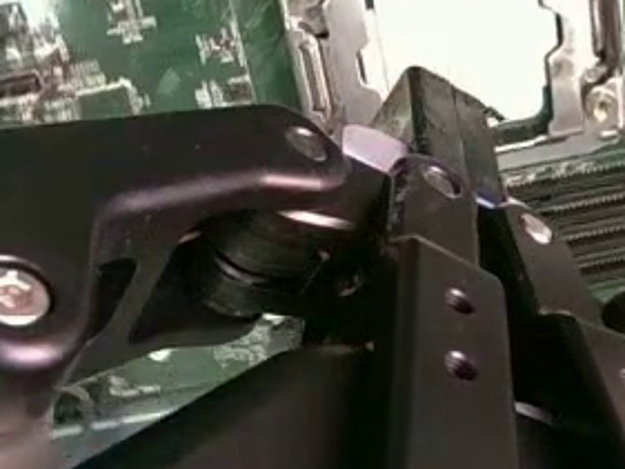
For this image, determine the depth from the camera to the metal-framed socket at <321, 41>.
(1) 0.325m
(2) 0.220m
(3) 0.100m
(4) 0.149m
2
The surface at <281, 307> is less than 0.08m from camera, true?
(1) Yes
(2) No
2
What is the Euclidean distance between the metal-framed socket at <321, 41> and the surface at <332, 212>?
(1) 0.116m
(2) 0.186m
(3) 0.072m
1
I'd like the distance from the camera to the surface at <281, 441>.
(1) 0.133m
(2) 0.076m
2
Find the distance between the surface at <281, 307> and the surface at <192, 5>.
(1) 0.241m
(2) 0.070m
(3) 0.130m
3
